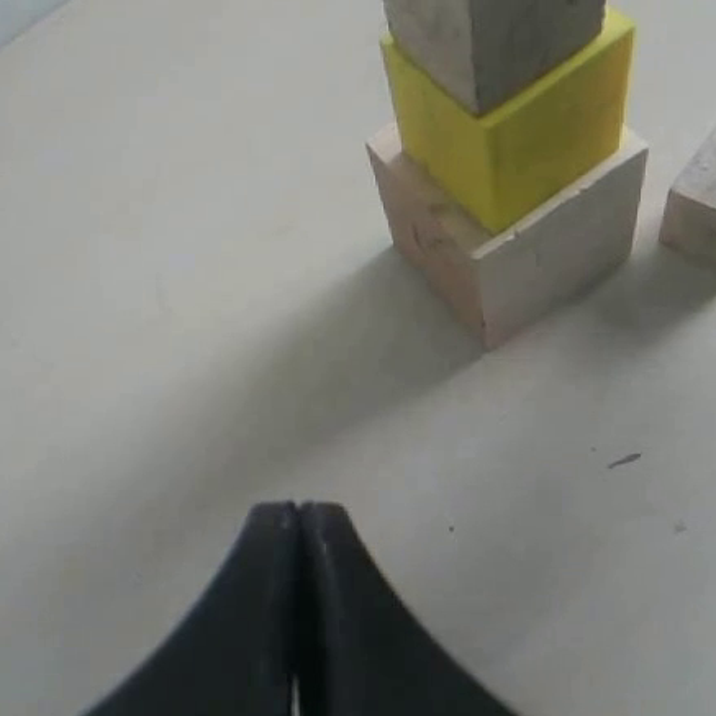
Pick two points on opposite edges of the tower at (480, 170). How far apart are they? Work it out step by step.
Real size ≈ 10.8 cm
Edge pixels: (374, 170), (644, 170)
Apparent size = 644 - 374 = 270 px
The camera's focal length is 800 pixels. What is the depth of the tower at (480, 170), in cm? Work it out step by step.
Depth = focal length * real size / apparent size = 800 * 10.8 / 270 = 32.0 cm
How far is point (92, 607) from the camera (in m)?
0.372
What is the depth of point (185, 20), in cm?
53.8
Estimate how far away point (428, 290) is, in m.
0.397
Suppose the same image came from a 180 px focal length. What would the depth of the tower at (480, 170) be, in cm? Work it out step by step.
Depth = focal length * real size / apparent size = 180 * 10.8 / 270 = 7.2 cm
